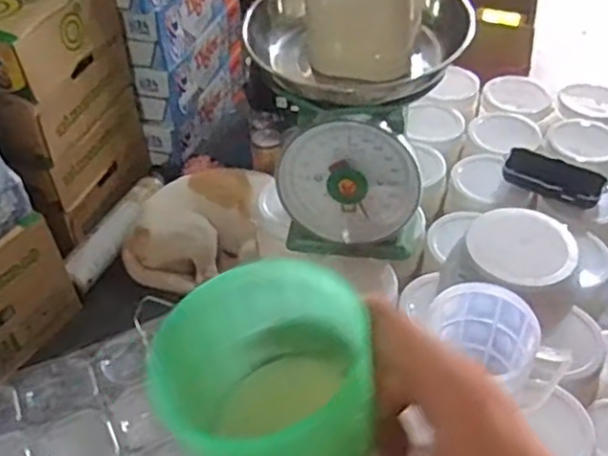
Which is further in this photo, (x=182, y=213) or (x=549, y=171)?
(x=182, y=213)

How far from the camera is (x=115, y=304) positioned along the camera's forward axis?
1.234 meters

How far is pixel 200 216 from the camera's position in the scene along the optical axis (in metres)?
1.233

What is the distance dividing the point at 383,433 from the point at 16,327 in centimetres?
93.1

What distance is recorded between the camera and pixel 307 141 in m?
0.650

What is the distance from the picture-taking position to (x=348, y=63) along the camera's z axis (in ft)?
1.908

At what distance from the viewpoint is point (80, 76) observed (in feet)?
3.810

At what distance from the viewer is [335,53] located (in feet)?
1.884

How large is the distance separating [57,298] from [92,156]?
0.265 m

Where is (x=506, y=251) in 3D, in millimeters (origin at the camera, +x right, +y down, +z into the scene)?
(194, 22, 650)

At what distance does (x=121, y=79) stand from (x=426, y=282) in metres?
0.847

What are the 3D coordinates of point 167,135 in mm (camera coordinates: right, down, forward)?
(-278, -189, 1411)

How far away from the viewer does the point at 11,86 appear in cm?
103.8

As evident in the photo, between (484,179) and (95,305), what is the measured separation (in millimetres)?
743

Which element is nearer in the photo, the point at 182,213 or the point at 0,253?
the point at 0,253

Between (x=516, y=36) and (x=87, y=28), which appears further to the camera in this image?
(x=516, y=36)

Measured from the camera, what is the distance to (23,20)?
1052 millimetres

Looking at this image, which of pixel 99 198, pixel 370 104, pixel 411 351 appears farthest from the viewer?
pixel 99 198

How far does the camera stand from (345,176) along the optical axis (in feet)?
2.137

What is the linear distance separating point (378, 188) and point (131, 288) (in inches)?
28.01

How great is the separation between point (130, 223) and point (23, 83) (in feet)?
1.015

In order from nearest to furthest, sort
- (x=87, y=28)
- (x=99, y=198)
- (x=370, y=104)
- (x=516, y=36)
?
(x=370, y=104), (x=87, y=28), (x=99, y=198), (x=516, y=36)

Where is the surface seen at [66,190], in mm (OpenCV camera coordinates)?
(-404, -65, 1195)
